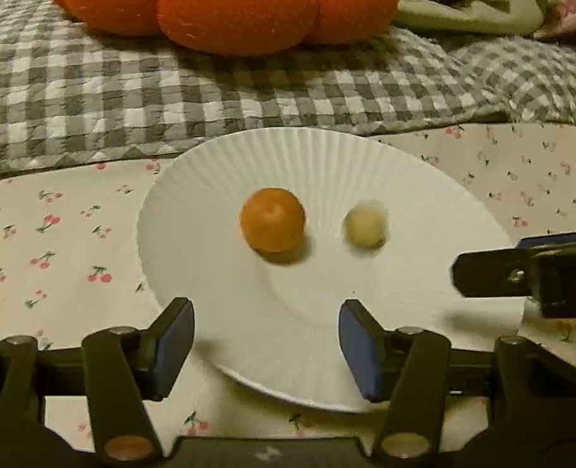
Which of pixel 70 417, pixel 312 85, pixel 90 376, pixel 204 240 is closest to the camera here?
pixel 90 376

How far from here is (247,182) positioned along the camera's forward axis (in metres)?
0.293

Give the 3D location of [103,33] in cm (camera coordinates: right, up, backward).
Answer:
(-16.5, 17.9, -37.2)

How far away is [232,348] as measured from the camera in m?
0.193

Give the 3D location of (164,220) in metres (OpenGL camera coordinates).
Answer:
(-0.064, 0.007, -0.239)

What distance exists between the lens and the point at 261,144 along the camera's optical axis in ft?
1.008

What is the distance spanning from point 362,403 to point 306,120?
0.255m

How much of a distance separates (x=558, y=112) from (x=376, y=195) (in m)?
0.311

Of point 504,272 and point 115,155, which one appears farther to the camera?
point 115,155

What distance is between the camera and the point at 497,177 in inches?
15.12

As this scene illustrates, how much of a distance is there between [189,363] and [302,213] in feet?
0.342

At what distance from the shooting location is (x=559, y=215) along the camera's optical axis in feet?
1.146

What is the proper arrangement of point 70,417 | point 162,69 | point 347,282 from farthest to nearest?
point 162,69
point 347,282
point 70,417

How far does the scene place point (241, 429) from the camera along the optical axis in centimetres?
19.8

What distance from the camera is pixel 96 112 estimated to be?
1.062 feet

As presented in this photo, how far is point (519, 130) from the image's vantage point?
41.9 cm

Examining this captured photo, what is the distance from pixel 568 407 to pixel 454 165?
0.344 meters

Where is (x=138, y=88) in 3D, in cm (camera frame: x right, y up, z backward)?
(-11.6, 11.2, -33.9)

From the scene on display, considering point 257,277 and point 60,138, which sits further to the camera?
point 60,138

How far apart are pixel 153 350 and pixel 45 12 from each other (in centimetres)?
49.8

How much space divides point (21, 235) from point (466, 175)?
349 millimetres

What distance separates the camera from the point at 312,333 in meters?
0.233

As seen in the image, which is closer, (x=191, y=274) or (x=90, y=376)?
(x=90, y=376)
